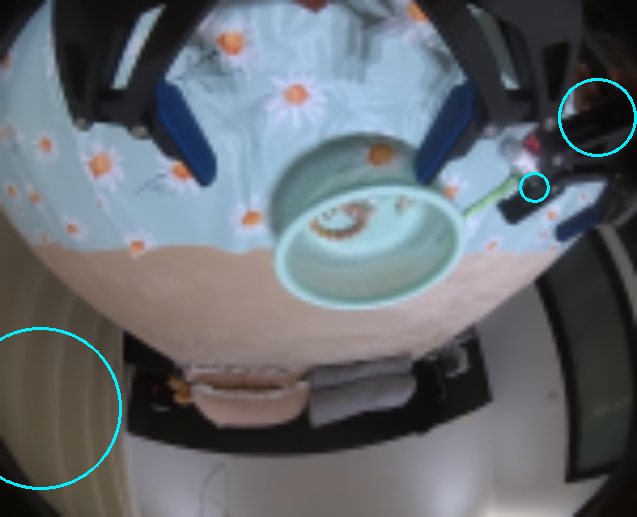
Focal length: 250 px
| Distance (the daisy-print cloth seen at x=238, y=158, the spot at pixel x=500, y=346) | 236.7 cm |
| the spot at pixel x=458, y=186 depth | 25.5 cm |
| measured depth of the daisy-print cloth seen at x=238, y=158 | 21.6 cm |
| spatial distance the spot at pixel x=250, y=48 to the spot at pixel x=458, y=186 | 26.3 cm |
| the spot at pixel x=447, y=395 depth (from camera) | 155.9 cm |
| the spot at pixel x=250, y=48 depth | 13.3 cm |
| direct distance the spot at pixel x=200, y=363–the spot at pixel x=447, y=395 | 183.8 cm |
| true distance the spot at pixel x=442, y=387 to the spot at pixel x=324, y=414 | 105.2 cm |
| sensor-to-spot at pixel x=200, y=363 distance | 103.6 cm |
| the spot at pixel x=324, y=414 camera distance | 113.2 cm |
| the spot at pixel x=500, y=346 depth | 160.6 cm |
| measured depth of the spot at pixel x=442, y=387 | 154.4 cm |
